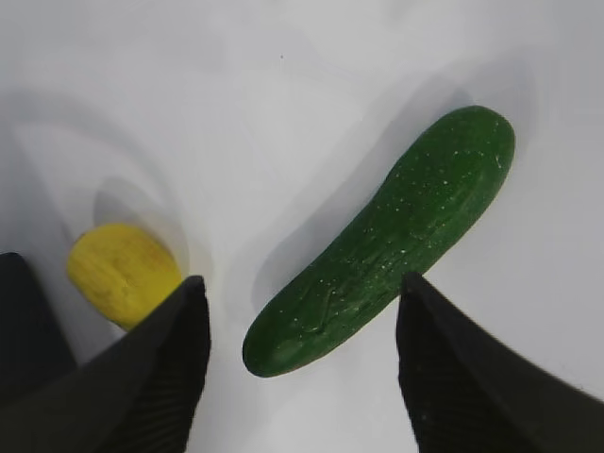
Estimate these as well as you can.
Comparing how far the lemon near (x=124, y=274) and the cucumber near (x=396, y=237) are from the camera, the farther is the lemon.
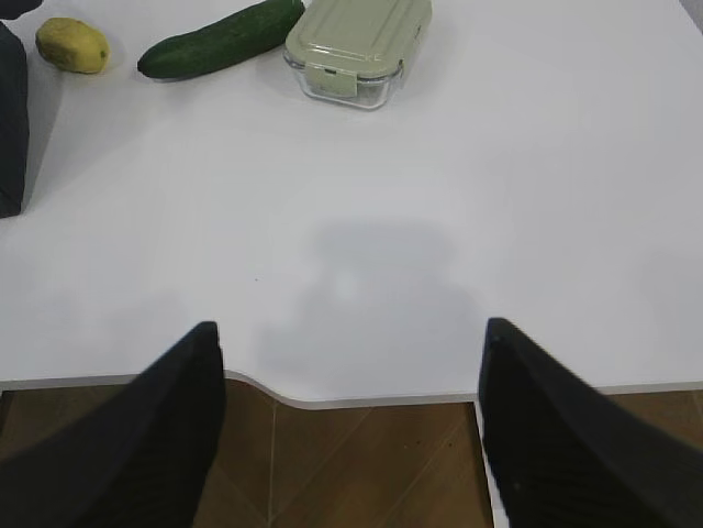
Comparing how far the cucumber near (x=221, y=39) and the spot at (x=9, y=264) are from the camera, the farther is the cucumber near (x=221, y=39).
